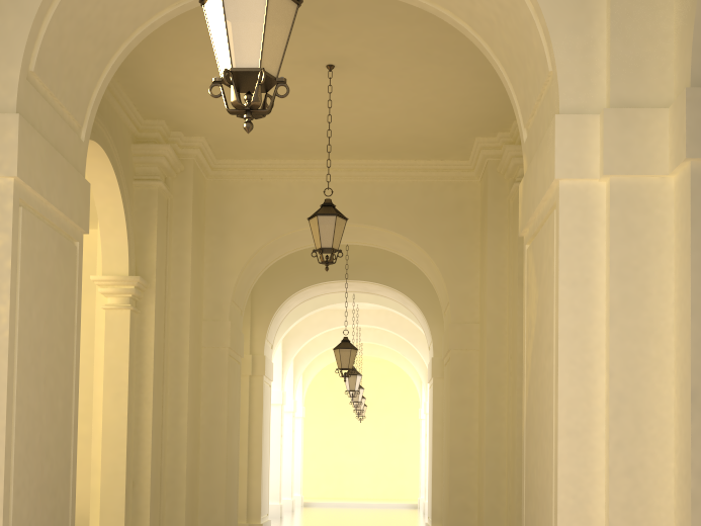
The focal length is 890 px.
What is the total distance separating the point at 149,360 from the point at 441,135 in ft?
17.8

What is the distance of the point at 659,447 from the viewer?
5.46 m

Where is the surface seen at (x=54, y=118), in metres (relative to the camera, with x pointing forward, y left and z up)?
(6.86, 2.20, 1.05)

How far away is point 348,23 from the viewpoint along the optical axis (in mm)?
10486

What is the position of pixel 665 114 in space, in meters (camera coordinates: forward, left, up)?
(5.90, -2.00, 0.92)

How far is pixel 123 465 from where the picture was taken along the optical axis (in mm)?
11900

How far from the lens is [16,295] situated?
6.06m

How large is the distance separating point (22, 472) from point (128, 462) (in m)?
6.29

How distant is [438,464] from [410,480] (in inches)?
873

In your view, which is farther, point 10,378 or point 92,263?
point 92,263

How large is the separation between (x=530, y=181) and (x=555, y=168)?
3.10 feet

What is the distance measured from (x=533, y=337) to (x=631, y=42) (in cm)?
208

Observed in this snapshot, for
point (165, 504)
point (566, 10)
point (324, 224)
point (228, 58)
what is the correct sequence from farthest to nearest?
point (165, 504), point (324, 224), point (566, 10), point (228, 58)

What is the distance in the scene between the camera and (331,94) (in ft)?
40.4

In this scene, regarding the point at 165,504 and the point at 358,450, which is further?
the point at 358,450

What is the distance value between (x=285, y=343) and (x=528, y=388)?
21.6 m

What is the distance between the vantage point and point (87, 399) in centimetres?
1874

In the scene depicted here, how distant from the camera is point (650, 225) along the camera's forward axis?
5.78 meters

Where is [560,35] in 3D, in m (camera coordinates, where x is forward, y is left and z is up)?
(6.18, -1.38, 1.46)

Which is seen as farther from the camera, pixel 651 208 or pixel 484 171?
pixel 484 171

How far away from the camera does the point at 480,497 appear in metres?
13.2

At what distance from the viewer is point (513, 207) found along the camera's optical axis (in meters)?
13.4

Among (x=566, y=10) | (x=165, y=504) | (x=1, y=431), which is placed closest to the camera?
(x=1, y=431)
